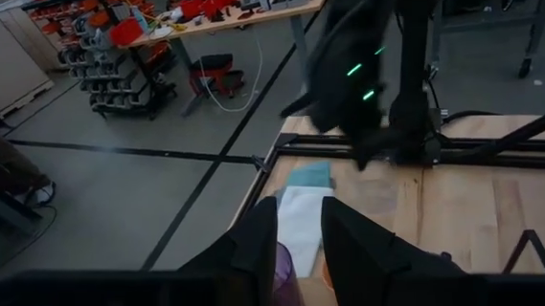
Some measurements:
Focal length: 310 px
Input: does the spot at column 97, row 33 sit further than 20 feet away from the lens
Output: Nope.
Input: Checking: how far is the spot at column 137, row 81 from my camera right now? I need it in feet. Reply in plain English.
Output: Around 10.6 feet.
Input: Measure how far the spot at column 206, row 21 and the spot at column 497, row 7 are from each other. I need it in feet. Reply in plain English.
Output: My estimate is 7.6 feet.
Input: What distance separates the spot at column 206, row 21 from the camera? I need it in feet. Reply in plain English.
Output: About 8.5 feet from the camera.
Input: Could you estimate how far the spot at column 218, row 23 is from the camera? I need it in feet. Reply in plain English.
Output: Close to 8.1 feet.
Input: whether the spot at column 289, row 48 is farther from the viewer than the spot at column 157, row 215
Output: Yep.
